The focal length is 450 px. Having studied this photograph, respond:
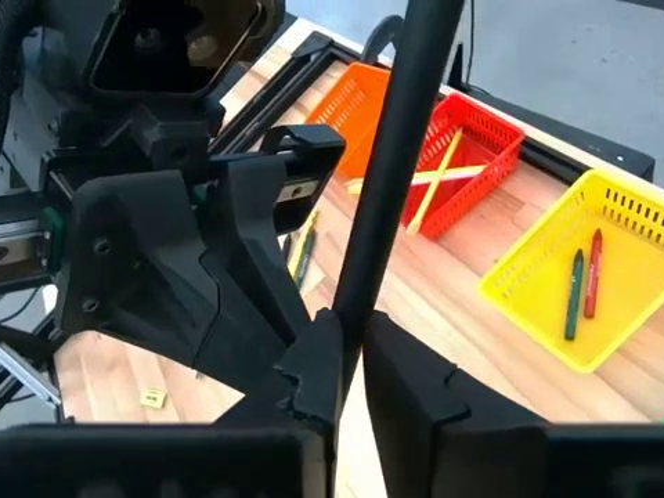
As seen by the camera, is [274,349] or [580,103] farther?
[580,103]

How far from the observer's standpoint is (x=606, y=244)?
429 millimetres

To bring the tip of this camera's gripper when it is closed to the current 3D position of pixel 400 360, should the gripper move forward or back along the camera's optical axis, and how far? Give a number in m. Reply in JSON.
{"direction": "back", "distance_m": 0.030}

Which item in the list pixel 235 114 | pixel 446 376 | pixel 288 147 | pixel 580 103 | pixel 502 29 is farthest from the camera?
pixel 502 29

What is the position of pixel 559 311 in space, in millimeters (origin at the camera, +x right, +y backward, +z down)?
(210, -422, 58)

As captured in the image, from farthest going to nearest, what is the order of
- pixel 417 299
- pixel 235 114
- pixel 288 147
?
pixel 235 114 → pixel 417 299 → pixel 288 147

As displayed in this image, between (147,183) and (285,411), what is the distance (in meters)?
0.09

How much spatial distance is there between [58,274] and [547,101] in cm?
166.9

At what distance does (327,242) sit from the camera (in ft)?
1.95

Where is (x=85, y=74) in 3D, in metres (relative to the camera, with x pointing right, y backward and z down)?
(-0.071, -0.125, -0.050)

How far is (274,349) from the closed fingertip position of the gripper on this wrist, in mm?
30

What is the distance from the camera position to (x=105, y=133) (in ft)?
0.44

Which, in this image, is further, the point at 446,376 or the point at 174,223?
the point at 174,223

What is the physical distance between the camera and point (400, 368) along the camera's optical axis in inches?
3.05

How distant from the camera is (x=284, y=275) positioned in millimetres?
138

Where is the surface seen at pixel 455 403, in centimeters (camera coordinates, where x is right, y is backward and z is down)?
(1.8, -6.4, 2.2)

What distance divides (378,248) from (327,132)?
0.12 meters

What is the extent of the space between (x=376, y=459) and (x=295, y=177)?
34.7 centimetres

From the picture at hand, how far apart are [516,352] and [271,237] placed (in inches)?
14.06

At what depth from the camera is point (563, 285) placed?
1.413 feet

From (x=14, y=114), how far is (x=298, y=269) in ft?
1.52

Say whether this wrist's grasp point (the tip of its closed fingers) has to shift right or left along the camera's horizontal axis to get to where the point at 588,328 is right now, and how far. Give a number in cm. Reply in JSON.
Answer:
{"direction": "right", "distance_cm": 22.1}

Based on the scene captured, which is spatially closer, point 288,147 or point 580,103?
point 288,147

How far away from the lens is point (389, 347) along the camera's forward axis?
0.09 meters

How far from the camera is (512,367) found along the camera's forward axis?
0.42m

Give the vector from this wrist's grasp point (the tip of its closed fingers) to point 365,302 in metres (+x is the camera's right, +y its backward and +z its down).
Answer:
(0.002, 0.006, -0.007)

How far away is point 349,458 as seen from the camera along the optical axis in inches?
17.91
